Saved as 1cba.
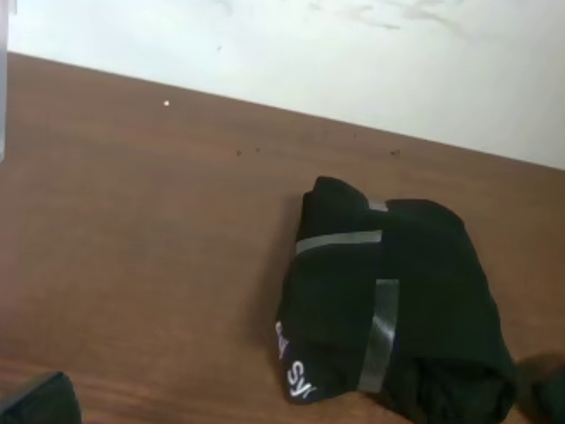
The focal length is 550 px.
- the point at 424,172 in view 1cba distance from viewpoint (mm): 554
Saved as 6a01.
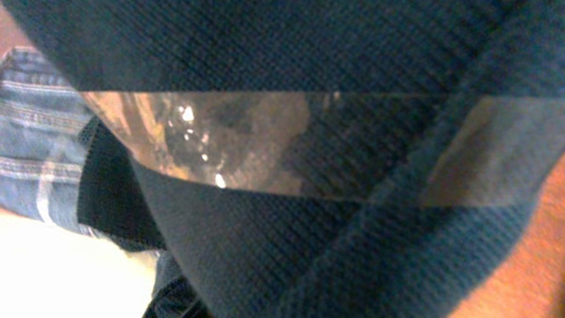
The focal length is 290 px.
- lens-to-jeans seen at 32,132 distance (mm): 245
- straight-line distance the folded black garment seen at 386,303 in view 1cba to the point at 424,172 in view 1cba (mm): 293
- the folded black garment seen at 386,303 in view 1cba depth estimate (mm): 289
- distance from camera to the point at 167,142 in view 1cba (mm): 506
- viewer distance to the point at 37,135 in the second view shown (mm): 244
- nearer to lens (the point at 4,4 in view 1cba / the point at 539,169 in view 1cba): point at 4,4 in view 1cba
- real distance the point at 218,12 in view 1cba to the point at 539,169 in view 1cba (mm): 399
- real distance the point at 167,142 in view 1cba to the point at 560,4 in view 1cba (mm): 411
